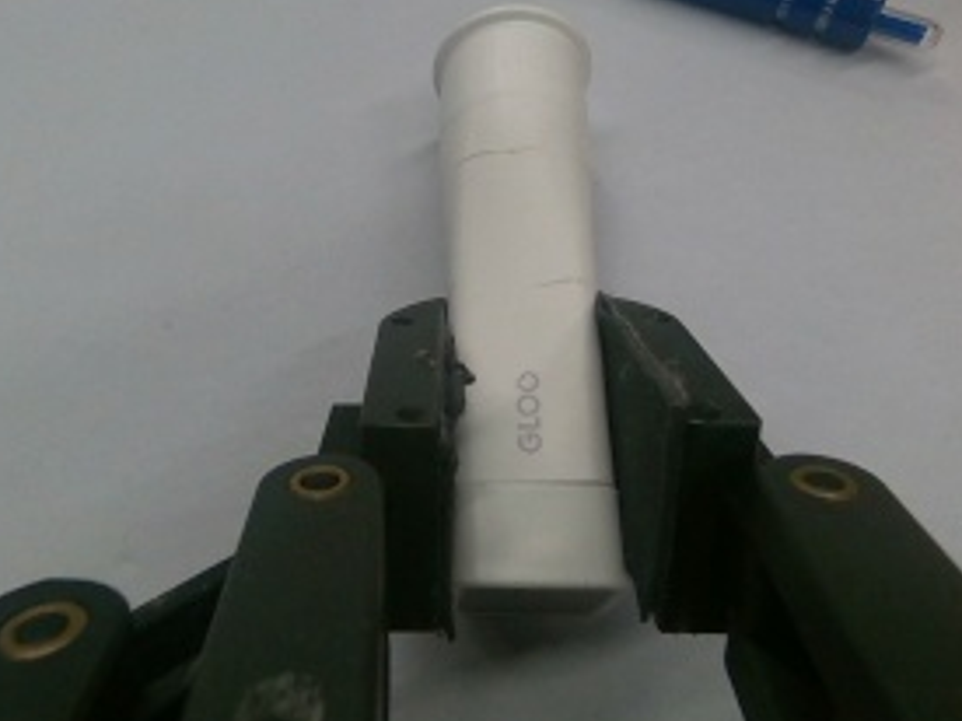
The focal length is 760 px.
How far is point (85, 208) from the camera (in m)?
0.137
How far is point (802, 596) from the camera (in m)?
0.058
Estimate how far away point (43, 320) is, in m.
0.124
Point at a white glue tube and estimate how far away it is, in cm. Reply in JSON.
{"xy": [540, 565], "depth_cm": 7.4}
